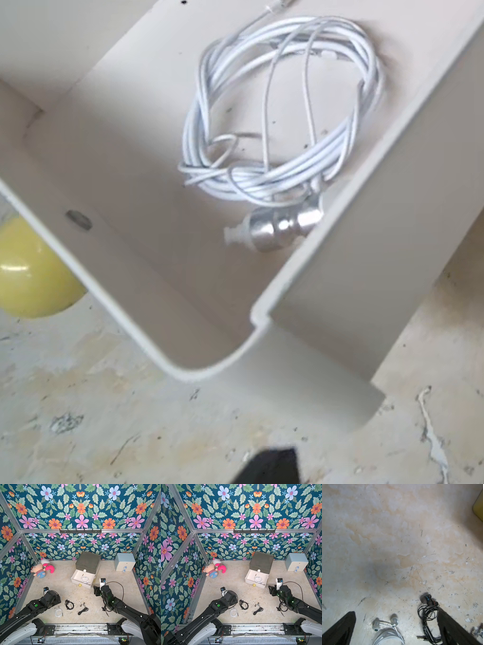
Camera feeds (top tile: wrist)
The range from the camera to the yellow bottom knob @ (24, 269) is 20.2 cm.
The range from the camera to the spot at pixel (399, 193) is 14.0 cm.
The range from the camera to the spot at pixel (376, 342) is 16.2 cm.
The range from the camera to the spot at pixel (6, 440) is 33.9 cm.
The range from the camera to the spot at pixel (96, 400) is 32.3 cm.
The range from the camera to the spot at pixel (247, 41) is 23.1 cm.
